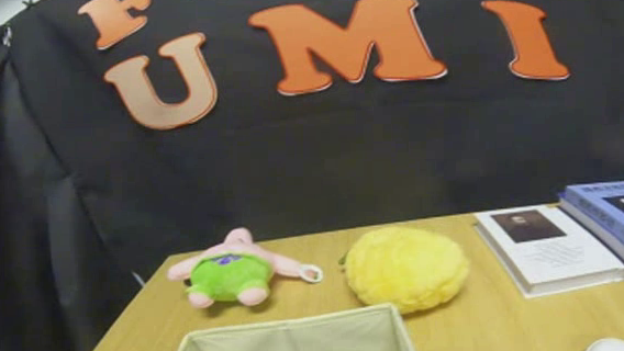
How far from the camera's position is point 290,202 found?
0.826 m

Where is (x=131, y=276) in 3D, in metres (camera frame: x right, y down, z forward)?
(-0.564, 0.333, 0.975)

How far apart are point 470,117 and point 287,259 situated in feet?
1.667

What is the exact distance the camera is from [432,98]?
71.1cm

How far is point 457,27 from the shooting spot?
0.648m

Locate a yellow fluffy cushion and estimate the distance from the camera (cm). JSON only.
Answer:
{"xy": [407, 269], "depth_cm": 40.6}

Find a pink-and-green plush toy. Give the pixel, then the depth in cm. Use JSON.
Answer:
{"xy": [233, 272], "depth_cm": 50.8}

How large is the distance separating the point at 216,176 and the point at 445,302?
59.1 cm

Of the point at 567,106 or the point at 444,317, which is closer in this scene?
the point at 444,317

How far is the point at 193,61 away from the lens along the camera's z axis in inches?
28.67

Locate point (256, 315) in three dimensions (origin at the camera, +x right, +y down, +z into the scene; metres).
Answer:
(-0.085, 0.241, 0.501)

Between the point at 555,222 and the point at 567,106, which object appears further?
the point at 567,106

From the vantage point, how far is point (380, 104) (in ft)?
2.393

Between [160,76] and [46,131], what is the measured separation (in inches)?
15.72

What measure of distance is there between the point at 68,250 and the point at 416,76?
983mm

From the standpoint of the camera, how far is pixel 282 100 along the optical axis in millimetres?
747

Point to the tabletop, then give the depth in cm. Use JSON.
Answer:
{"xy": [516, 343], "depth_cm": 32.5}

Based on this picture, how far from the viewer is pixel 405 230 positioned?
1.564ft

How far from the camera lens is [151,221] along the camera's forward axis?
0.881 m

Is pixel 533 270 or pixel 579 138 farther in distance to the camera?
pixel 579 138
